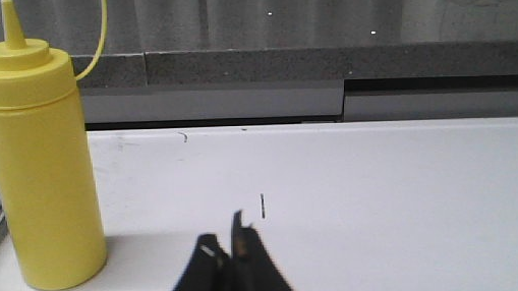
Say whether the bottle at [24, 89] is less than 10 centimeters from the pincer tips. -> no
